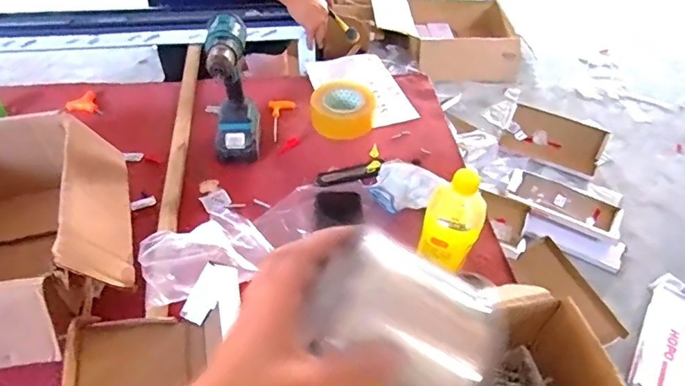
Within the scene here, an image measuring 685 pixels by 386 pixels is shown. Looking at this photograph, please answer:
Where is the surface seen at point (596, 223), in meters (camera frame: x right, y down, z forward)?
(1.020, 0.121, 1.940)

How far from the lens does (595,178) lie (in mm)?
2110

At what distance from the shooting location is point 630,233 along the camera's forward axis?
1.956 meters

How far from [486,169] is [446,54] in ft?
2.445

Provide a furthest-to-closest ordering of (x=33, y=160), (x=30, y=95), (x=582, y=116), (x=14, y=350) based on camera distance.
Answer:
(x=582, y=116) → (x=30, y=95) → (x=33, y=160) → (x=14, y=350)

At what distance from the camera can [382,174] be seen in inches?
32.63

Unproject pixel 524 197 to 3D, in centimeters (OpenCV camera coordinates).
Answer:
(74.2, 1.8, 197.1)

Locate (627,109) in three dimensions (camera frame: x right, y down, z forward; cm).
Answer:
(144.9, -42.5, 246.0)

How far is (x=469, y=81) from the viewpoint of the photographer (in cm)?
244.9

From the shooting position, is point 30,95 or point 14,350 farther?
point 30,95

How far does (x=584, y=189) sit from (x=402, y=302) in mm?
2020

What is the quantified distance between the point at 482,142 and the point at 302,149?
1328 mm

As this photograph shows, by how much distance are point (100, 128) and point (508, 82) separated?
2086 mm

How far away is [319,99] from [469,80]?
167.9cm

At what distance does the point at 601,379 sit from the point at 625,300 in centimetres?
138.0

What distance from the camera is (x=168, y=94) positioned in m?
1.077

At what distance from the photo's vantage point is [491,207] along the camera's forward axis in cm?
180.6

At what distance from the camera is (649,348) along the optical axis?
155.2 centimetres

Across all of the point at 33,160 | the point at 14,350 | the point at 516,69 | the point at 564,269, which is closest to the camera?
the point at 14,350

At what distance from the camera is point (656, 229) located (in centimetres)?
199.1

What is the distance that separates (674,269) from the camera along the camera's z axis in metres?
1.857

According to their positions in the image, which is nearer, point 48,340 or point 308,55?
point 48,340

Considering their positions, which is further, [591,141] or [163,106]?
[591,141]
